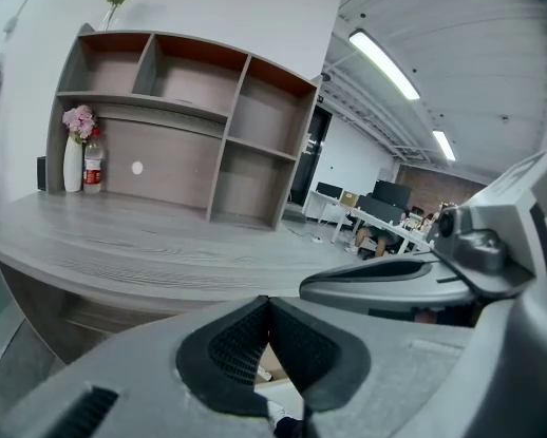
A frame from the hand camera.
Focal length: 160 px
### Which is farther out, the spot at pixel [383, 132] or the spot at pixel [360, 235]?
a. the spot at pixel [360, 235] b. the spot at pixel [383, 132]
b.

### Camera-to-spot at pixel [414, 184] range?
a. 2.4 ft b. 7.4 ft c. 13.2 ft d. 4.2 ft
c.

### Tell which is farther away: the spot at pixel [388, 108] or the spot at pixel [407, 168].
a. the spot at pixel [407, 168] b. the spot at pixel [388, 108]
a.

